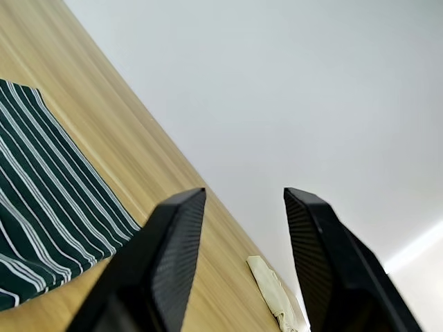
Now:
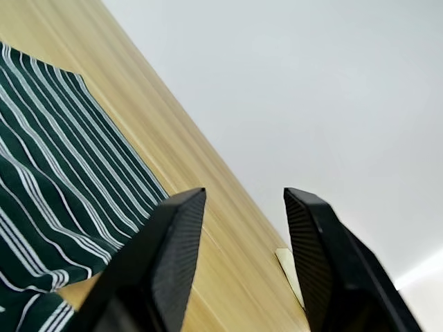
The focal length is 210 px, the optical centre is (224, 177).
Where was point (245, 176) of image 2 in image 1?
[216, 183]
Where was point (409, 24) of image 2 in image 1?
[364, 36]
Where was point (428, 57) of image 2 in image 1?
[382, 67]
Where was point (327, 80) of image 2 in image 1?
[290, 89]
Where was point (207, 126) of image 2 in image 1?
[176, 133]
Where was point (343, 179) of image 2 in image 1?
[309, 183]
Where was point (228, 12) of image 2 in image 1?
[194, 20]
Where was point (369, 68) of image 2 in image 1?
[328, 77]
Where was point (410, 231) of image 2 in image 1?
[372, 229]
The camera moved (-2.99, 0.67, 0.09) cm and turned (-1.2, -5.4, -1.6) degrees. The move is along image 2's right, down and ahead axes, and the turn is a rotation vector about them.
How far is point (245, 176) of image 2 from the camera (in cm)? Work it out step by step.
In image 1: (216, 183)
Lens distortion: small
With the camera's turn undone = (216, 183) rotated by (1.2, 5.4, 1.6) degrees = (236, 179)
Shift in x = 236 - 245 = -9 px, too small to triangulate
Estimated depth ≈ 70.6 cm
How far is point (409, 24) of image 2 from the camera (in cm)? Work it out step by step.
In image 1: (364, 36)
Lens distortion: too large to triangulate
Estimated depth ≈ 56.6 cm
